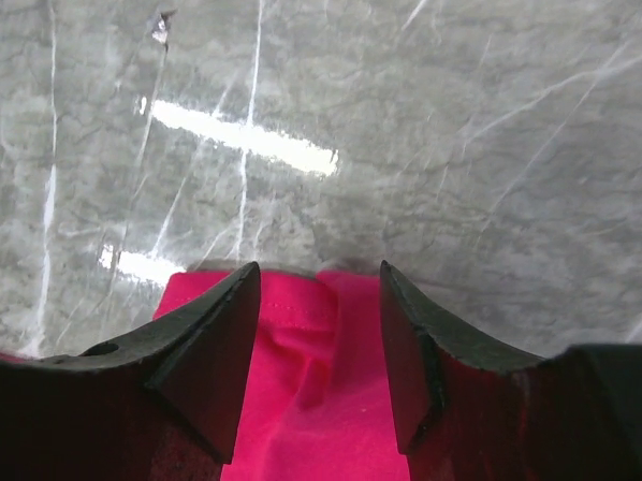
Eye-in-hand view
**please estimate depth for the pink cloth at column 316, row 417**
18.7 cm

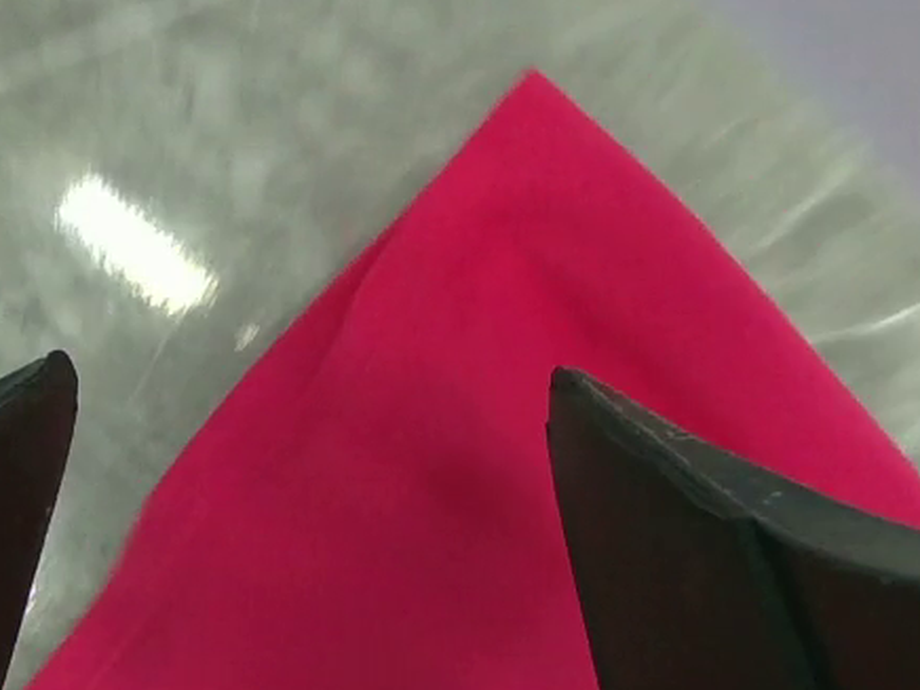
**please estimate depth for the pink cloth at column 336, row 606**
29.5 cm

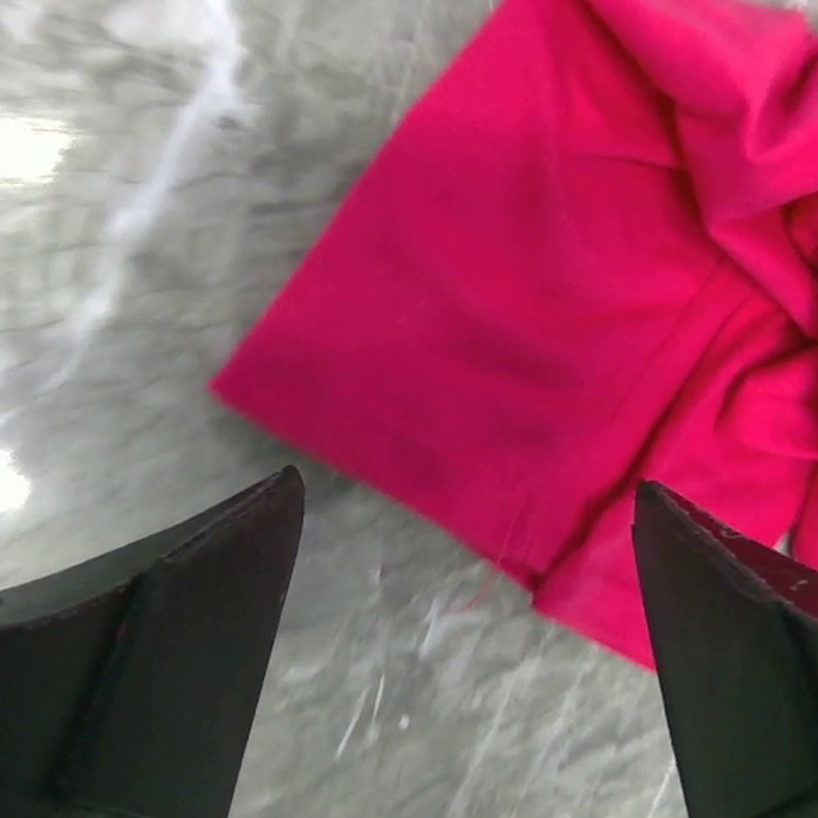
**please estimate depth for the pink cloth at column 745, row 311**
22.3 cm

